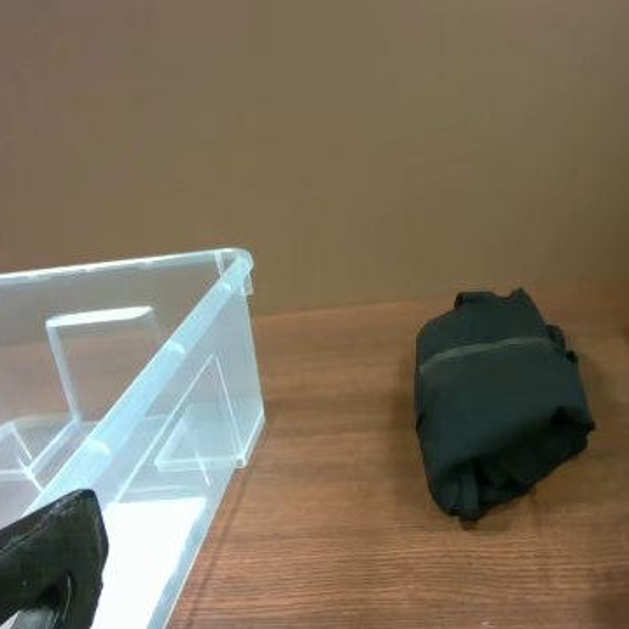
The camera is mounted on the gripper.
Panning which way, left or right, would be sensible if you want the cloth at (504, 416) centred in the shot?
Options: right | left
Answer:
right
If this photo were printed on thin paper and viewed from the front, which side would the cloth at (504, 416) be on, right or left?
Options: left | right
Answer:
right
